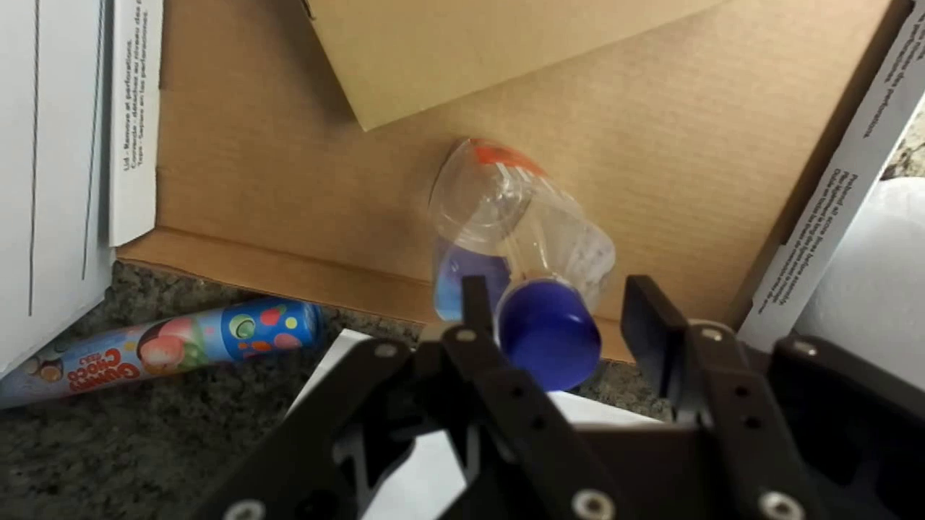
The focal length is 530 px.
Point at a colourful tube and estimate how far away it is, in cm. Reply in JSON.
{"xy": [264, 326], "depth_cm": 31.5}
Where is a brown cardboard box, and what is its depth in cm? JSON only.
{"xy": [419, 51], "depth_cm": 25.8}
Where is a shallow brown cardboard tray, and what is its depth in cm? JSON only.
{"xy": [679, 125], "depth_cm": 31.7}
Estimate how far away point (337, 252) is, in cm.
33.0
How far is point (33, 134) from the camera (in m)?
0.22
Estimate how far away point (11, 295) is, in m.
0.23
